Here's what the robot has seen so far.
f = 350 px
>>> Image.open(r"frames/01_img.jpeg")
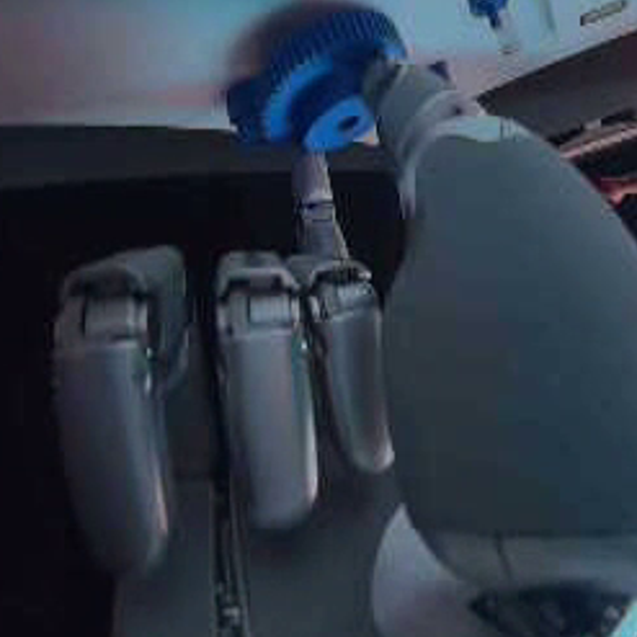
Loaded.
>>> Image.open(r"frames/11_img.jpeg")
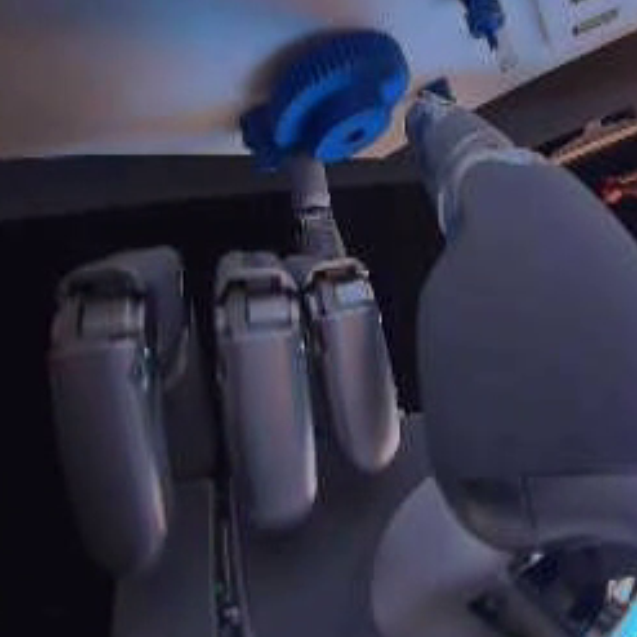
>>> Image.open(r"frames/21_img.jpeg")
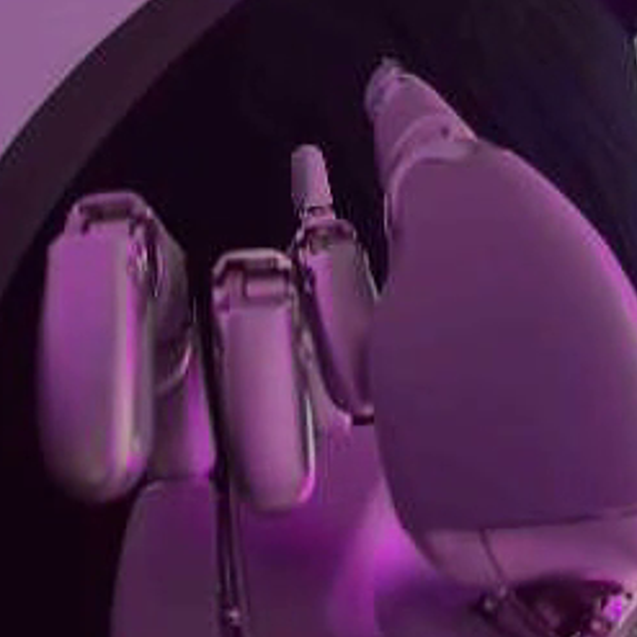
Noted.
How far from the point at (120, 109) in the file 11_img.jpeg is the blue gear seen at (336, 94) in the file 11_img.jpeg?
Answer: 8.1 centimeters
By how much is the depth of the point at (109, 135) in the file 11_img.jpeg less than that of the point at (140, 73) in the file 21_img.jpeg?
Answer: 13.2 centimeters
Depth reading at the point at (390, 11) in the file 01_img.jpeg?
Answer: 10.1 centimeters
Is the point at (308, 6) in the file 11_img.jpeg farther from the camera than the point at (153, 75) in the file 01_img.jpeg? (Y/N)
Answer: N
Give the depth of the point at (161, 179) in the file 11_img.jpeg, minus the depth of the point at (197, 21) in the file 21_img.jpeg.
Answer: -7.8 centimeters
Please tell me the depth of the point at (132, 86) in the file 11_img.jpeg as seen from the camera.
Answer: 10.0 centimeters
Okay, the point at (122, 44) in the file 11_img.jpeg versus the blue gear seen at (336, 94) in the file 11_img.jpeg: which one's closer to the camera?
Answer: The point at (122, 44) in the file 11_img.jpeg
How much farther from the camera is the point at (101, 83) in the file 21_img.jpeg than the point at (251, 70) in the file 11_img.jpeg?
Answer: 10.5 centimeters
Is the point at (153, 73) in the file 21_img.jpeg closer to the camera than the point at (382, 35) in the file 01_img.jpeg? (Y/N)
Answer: N
